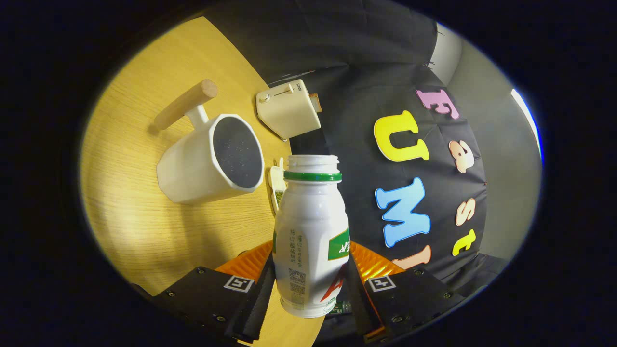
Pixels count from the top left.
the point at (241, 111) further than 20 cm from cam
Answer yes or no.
yes
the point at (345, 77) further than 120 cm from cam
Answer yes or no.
no
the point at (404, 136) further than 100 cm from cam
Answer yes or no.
no
